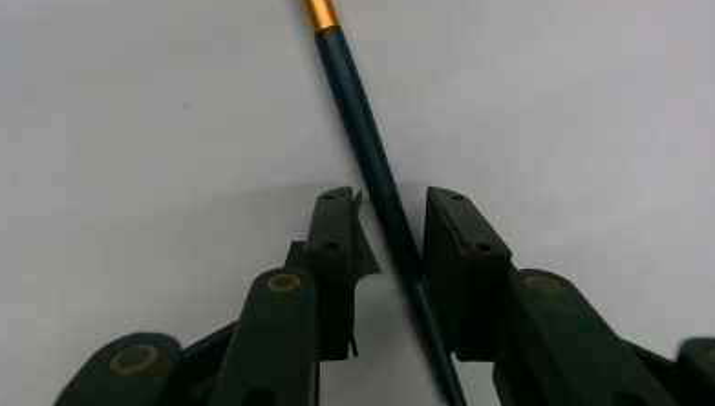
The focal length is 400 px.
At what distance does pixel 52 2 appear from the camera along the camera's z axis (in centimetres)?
9.9

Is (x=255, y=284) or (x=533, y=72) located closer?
(x=255, y=284)

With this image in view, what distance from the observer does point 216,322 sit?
4.20 inches

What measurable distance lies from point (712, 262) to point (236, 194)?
0.444ft

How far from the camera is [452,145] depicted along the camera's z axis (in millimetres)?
108

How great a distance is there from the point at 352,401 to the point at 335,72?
3.51 inches

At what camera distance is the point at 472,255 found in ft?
0.23

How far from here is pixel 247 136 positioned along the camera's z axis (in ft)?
0.34

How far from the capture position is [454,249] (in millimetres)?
74

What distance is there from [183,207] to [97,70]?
41mm

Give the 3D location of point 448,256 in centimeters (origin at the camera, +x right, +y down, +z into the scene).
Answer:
(1.8, 1.1, 7.8)

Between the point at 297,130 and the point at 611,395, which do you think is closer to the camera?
the point at 611,395

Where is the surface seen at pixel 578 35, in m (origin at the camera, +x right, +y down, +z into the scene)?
(0.060, -0.045, 0.107)

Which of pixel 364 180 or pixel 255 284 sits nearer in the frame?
pixel 255 284

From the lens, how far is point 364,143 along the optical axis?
104 millimetres

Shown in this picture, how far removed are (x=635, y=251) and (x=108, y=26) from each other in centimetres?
15.5

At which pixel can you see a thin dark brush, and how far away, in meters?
(348, 72), 0.101 meters

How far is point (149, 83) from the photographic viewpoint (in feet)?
0.33
